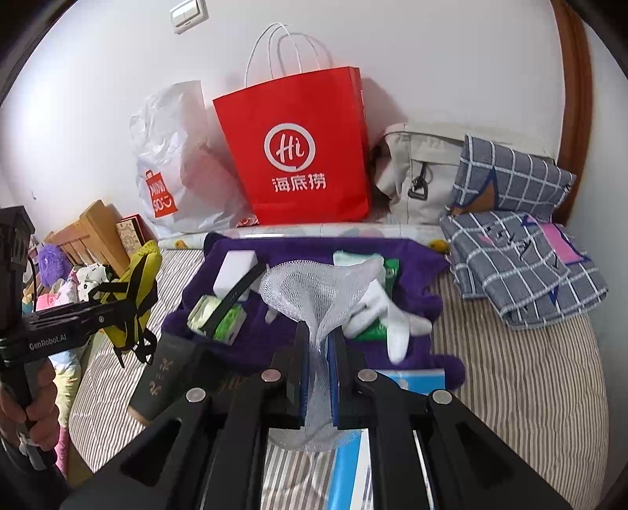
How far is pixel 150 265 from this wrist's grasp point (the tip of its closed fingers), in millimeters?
157

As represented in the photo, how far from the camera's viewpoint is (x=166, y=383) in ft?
0.65

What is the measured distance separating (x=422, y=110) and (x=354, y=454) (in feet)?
1.69

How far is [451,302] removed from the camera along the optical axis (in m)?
0.29

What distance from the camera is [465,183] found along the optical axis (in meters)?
0.28

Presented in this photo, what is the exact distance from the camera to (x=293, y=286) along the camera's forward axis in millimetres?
140

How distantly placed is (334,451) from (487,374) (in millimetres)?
189

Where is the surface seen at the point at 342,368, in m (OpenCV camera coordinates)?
(0.008, 0.036, 0.080)

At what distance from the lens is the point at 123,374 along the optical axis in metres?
0.28

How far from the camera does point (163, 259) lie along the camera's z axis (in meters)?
0.47

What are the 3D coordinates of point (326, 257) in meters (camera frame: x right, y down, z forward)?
(0.012, -0.014, 0.367)

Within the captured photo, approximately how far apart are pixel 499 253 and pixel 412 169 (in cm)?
18.9

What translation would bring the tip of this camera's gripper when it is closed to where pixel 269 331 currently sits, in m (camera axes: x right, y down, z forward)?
(-0.065, 0.048, 0.170)

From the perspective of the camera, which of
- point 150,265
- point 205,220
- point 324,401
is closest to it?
point 324,401

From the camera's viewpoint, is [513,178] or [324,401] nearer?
[324,401]

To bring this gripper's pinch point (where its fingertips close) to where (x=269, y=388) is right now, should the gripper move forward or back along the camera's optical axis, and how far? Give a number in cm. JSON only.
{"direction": "back", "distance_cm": 6.0}

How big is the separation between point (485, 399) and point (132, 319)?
1.177ft

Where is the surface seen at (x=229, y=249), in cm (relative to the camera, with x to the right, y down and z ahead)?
(-15.5, -2.9, 39.8)

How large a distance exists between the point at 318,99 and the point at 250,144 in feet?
0.45

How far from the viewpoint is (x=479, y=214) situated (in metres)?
0.30

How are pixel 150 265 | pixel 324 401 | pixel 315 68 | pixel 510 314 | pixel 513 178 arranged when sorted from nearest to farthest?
pixel 324 401
pixel 150 265
pixel 510 314
pixel 513 178
pixel 315 68

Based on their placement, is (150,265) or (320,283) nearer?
(320,283)

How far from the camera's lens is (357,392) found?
2.80 inches

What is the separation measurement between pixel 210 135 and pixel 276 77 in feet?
0.57

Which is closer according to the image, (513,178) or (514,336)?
(514,336)

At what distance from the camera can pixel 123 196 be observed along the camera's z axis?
630mm

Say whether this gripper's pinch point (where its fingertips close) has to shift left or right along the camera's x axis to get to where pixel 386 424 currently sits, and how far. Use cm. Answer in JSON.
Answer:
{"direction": "right", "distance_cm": 1.6}
